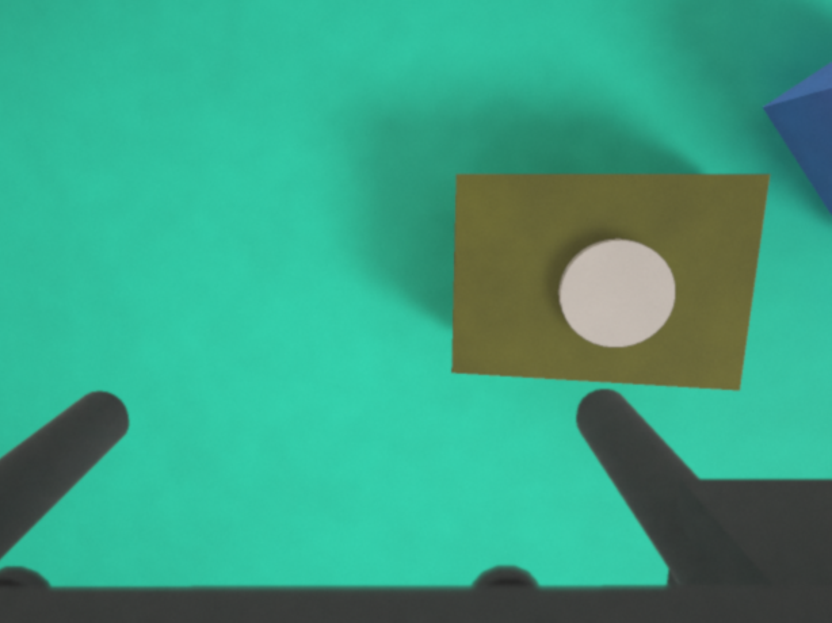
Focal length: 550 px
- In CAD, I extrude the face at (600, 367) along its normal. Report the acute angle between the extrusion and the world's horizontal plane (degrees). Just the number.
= 90
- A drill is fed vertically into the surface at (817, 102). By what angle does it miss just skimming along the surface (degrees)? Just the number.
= 0
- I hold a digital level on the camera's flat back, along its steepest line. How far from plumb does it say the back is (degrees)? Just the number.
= 74
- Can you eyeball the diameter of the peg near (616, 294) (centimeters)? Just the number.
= 4.8
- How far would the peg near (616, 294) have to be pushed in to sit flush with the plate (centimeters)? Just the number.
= 0.7
